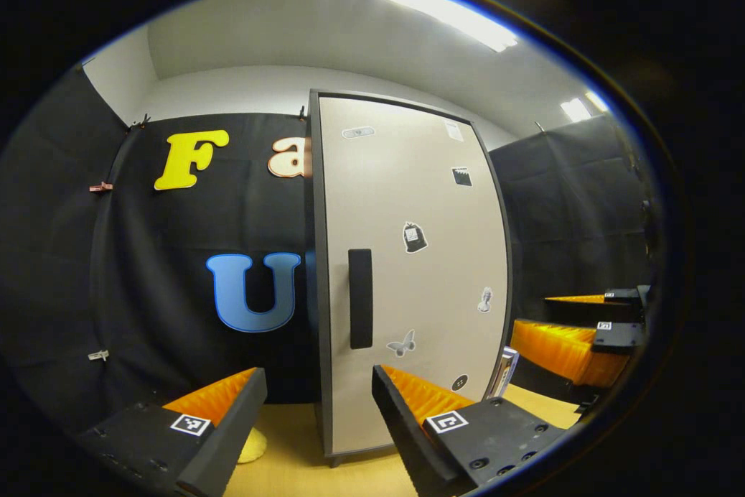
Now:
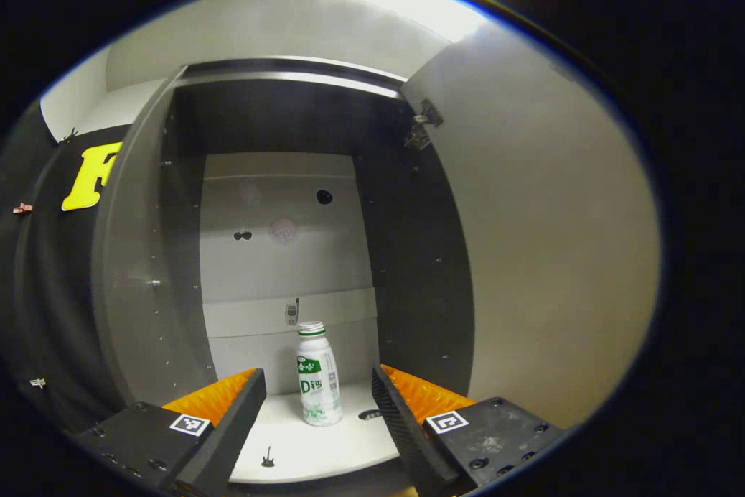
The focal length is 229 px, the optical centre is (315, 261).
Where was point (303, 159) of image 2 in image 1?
hidden
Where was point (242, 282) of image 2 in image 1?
hidden
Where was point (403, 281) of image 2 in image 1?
hidden
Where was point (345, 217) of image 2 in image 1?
hidden
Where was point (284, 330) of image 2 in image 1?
hidden
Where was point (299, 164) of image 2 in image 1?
hidden
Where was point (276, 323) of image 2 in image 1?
hidden
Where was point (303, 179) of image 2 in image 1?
hidden
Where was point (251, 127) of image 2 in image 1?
hidden
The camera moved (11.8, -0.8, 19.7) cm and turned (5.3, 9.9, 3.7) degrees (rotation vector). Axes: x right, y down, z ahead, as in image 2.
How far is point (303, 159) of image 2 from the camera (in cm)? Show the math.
In image 1: hidden, so can't triangulate
Depth ≈ 52.3 cm
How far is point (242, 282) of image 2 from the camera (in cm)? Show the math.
In image 1: hidden, so can't triangulate
Depth ≈ 45.0 cm
